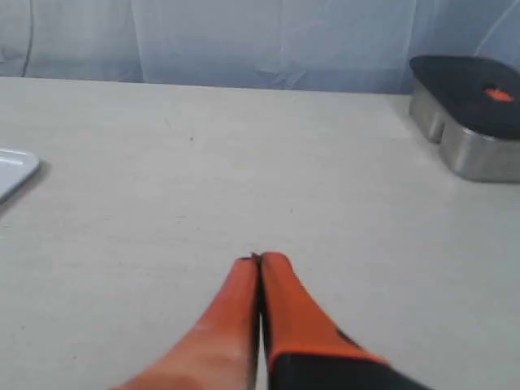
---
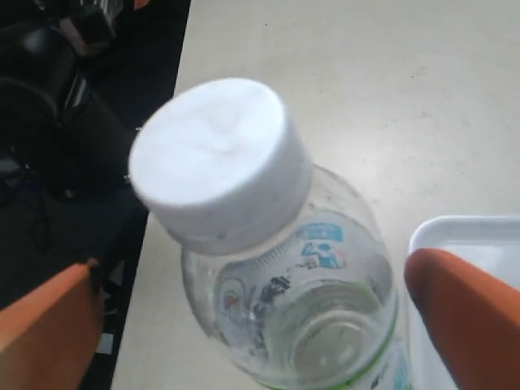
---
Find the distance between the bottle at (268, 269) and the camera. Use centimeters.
~10.1 centimetres
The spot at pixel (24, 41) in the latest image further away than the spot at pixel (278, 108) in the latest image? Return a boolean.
true
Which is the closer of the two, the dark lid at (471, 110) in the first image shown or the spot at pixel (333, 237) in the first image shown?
the spot at pixel (333, 237) in the first image shown
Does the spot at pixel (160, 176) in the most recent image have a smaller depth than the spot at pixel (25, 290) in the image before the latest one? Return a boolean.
true
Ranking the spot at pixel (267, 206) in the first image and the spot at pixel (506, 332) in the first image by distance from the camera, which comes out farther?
the spot at pixel (267, 206) in the first image
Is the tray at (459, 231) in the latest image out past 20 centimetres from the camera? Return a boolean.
true
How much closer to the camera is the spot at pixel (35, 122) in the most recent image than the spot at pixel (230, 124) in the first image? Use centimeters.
23.5 centimetres
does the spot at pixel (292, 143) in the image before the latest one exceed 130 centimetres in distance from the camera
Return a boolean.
false
